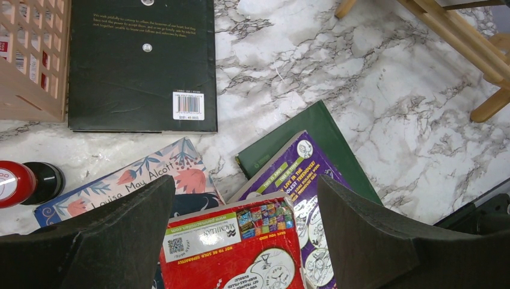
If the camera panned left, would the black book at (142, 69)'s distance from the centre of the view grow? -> no
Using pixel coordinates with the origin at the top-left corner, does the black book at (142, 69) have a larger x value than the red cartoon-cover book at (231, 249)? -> no
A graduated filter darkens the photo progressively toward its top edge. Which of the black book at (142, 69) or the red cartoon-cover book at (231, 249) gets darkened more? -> the black book
